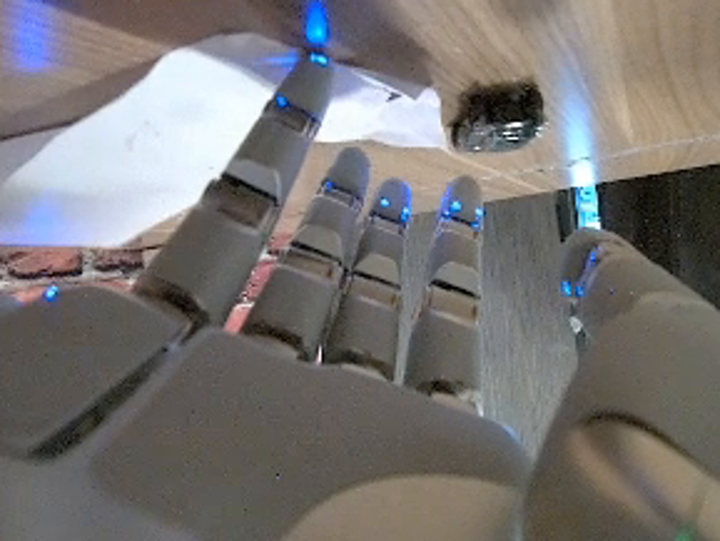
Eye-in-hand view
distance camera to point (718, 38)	189 mm
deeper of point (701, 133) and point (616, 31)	point (701, 133)
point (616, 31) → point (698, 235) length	1182 mm
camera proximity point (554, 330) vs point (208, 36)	point (208, 36)
